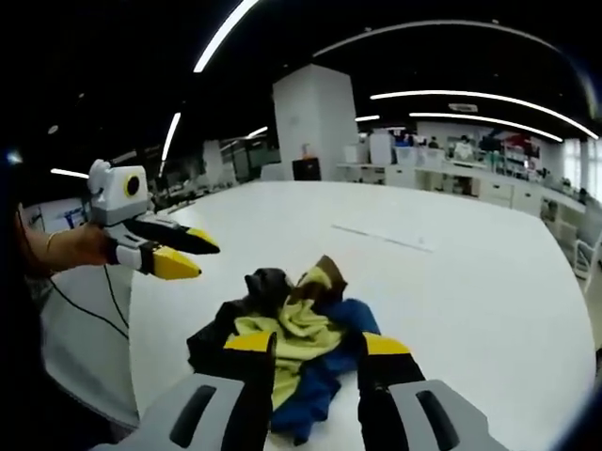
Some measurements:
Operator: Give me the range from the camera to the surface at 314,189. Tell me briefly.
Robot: About 1105 mm.
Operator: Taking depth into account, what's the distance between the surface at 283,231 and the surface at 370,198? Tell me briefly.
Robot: It's about 422 mm.
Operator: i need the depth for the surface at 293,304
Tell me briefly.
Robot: 201 mm or so.
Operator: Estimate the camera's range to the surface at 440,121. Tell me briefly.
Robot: Somewhere near 4172 mm.
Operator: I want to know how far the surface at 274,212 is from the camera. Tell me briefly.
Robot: Approximately 766 mm.
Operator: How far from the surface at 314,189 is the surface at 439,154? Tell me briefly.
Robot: Close to 1706 mm.
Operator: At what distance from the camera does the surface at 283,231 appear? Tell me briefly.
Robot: I'd say 568 mm.
